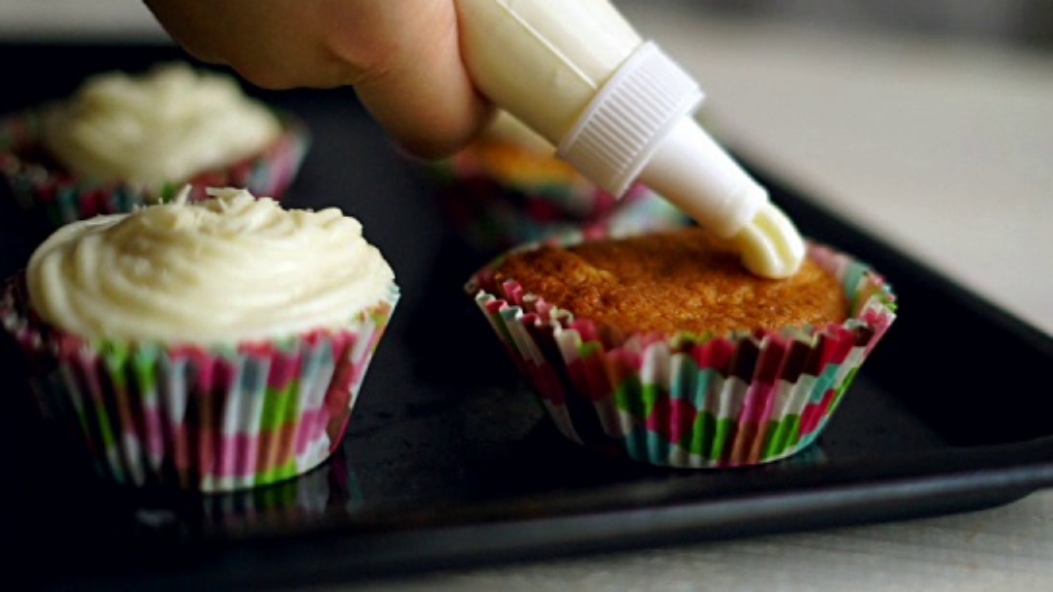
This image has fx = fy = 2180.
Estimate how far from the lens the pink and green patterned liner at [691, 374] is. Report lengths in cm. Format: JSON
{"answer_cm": 35.7}
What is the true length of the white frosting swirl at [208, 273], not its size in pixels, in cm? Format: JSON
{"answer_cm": 5.7}
